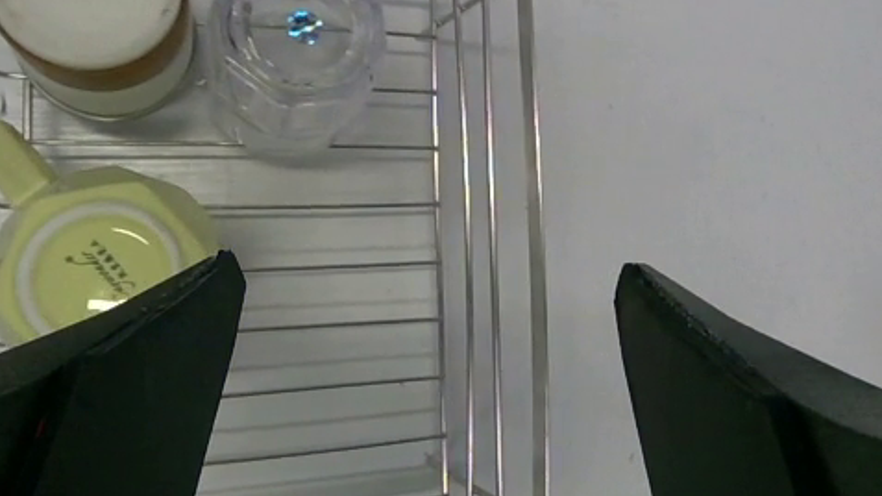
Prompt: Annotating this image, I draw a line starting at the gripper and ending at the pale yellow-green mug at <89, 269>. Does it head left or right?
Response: left

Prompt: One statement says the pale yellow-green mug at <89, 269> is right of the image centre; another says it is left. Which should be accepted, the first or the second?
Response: the second

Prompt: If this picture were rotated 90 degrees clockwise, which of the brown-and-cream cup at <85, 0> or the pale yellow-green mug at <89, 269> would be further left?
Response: the pale yellow-green mug

